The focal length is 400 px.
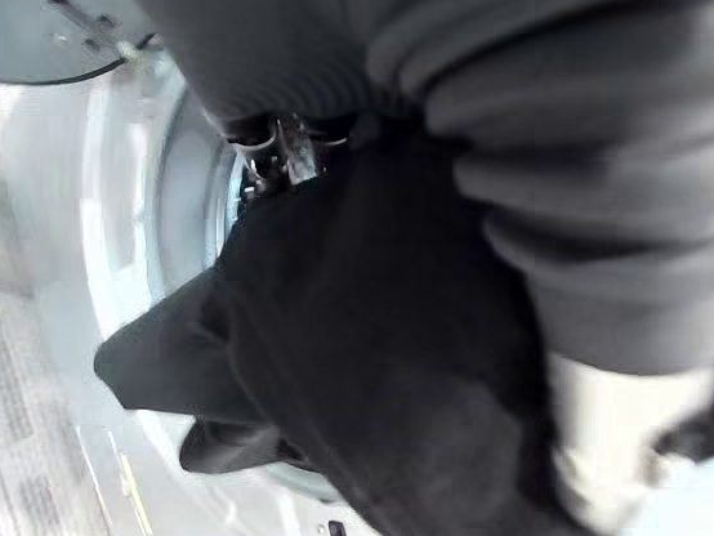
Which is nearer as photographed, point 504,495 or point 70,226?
point 504,495

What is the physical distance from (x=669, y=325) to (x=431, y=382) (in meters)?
0.049

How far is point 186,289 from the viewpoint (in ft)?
0.506

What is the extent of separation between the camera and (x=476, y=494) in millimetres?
99

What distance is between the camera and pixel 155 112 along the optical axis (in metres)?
0.288

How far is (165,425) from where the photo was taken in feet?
1.116

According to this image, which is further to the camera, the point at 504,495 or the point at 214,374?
the point at 214,374

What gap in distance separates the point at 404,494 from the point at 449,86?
92 millimetres

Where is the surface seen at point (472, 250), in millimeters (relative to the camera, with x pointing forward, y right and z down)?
(95, 28, -4)

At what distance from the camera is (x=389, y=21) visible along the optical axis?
0.203ft

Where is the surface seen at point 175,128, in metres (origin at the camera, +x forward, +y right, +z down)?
(0.291, -0.125, -0.097)

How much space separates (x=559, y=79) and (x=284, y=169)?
97 mm

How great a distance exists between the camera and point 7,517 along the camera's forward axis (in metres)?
0.421

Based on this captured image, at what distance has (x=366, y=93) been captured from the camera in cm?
8.4

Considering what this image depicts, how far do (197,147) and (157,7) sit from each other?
0.245m

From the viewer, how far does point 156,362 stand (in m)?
0.159

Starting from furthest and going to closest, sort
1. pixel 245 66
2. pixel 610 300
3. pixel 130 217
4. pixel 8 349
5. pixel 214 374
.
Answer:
pixel 8 349 → pixel 130 217 → pixel 214 374 → pixel 245 66 → pixel 610 300

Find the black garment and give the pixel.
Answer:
(382, 336)
